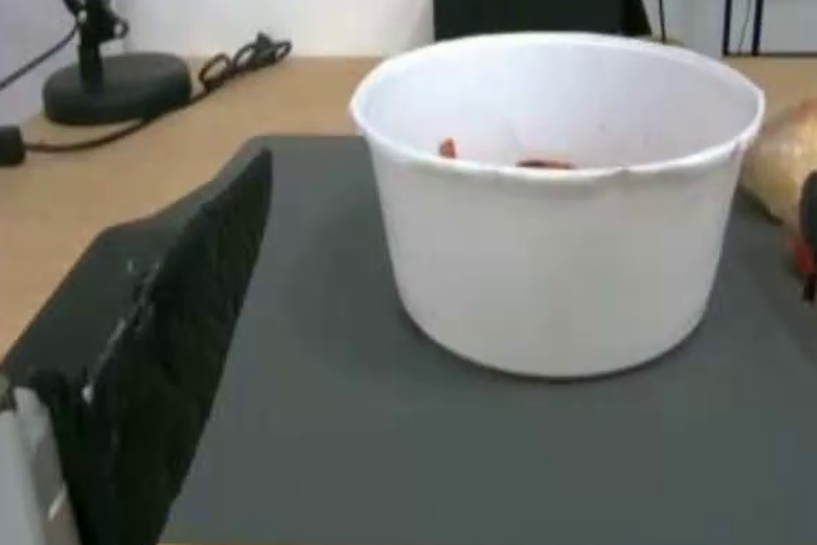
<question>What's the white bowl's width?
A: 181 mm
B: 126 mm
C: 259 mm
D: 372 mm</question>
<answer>A: 181 mm</answer>
